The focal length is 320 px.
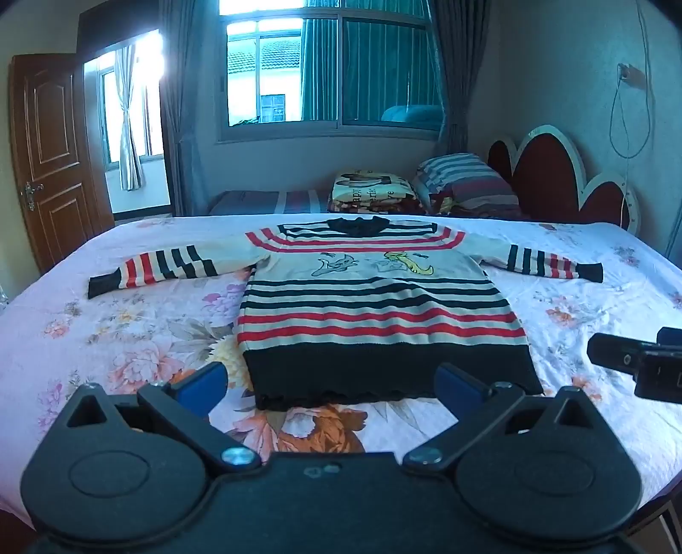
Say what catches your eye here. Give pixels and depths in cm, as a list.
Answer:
- flat sweater (375,315): 45.6 cm

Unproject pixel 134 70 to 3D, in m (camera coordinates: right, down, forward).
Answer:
(-2.407, -2.667, 2.513)

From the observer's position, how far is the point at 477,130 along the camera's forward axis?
190.4cm

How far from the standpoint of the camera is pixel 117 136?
2.948 m

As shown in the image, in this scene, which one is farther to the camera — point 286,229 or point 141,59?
point 141,59

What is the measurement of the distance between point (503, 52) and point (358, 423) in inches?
100.29

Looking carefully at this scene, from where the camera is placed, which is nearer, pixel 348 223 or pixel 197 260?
pixel 197 260

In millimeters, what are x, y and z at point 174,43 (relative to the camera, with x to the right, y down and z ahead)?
(-1003, -1557, 1327)

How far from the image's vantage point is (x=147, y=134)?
2964 millimetres

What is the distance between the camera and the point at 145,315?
0.431 meters

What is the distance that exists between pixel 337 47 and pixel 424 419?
89.54 inches

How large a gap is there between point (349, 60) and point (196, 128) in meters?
1.151

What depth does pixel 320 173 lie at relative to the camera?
2041 mm

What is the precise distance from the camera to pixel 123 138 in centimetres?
287.8

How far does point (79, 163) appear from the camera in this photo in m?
1.646

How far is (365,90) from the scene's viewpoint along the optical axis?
1.905 metres

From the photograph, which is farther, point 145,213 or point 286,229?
point 145,213

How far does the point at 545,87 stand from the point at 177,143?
235.3cm
